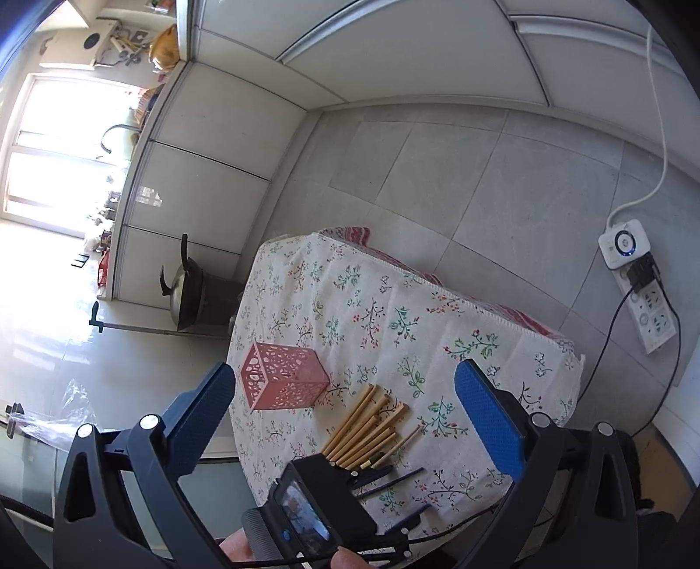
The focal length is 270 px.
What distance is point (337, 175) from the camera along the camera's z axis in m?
0.954

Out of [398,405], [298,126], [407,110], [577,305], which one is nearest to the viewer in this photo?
[398,405]

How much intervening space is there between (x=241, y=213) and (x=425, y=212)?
95.2 centimetres

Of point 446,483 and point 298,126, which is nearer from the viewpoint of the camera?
point 446,483

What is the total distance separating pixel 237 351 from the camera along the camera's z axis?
2.112 ft

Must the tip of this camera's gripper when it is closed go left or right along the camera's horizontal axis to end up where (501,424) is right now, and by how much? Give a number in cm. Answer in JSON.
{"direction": "right", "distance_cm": 4.9}

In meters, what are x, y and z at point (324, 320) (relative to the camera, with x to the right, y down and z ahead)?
(-0.032, 0.047, 0.408)

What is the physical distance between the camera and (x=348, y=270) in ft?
1.251

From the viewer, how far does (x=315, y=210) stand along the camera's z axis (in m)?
1.024

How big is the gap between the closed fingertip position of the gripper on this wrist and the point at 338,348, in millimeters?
243

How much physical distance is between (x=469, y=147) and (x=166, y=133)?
1168 millimetres

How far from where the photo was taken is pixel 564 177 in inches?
14.29

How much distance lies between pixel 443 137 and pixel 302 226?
660 millimetres

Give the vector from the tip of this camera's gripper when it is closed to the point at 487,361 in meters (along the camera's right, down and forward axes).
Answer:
(0.126, 0.028, 0.084)

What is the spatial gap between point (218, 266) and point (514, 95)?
139.8 centimetres

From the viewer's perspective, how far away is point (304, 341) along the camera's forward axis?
43.9 cm

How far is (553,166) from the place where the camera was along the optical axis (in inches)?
15.02

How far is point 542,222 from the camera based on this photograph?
15.80 inches

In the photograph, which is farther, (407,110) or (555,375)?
(407,110)

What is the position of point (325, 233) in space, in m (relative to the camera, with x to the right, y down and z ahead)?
(-0.037, -0.102, 0.485)

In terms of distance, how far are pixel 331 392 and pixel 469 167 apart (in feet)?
1.846

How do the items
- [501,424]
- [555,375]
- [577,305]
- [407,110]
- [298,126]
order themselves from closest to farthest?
[501,424] → [555,375] → [577,305] → [407,110] → [298,126]

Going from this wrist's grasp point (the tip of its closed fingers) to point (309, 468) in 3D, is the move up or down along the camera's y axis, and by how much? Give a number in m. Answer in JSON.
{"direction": "down", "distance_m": 0.100}

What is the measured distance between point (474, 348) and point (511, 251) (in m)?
0.328

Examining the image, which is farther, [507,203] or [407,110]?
[407,110]

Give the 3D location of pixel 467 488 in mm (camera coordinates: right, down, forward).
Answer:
(118, 193, 189)

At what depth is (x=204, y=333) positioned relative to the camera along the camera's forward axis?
3.449 feet
